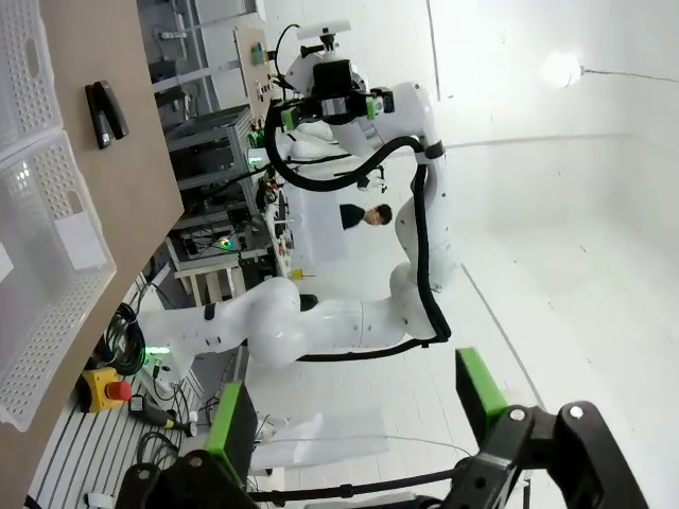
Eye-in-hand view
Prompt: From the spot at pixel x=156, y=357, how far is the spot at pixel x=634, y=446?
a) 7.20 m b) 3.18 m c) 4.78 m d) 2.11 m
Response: b)

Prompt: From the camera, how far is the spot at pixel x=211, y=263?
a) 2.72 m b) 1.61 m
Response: a)

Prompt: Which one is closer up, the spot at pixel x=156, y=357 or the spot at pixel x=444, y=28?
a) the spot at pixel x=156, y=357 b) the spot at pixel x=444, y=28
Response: a)

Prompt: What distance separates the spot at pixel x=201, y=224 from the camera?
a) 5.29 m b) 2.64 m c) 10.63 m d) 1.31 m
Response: b)

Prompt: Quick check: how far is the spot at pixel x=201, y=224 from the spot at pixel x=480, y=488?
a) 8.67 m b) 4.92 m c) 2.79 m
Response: c)

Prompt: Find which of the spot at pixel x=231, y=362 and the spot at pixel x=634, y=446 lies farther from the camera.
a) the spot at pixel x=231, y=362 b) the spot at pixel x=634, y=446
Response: a)

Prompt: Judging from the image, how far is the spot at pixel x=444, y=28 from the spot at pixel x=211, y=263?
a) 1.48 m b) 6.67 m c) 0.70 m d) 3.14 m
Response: d)

